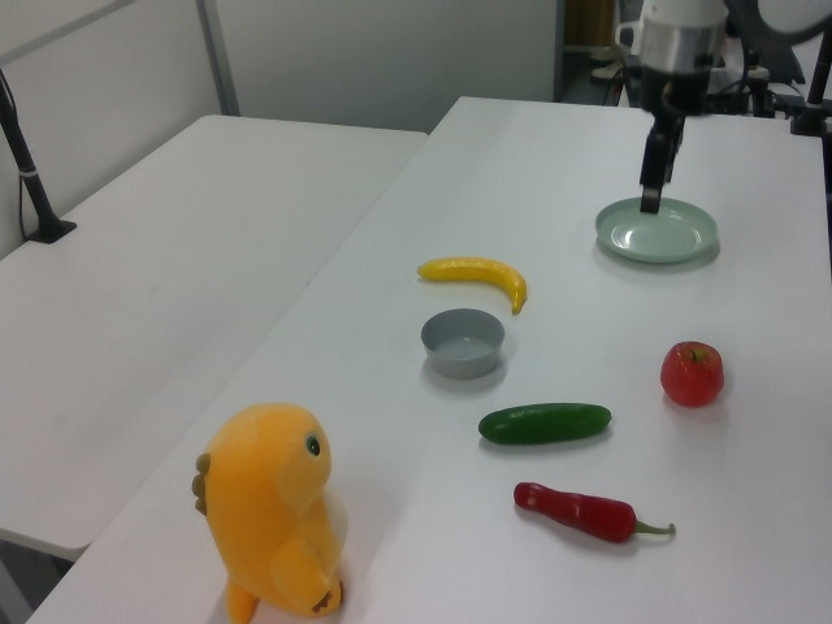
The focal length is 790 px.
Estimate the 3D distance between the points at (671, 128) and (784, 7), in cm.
20.2
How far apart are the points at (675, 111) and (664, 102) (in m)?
0.016
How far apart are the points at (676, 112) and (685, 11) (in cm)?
11.3
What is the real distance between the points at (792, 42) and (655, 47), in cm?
15.1
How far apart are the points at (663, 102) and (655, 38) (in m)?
0.072
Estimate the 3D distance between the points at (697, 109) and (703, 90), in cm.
2.2
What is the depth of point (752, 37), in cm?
77.7
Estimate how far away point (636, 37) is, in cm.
91.0
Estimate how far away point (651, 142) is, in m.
0.902
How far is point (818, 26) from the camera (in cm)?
74.5
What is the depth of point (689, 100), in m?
0.898
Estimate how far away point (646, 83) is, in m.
0.912
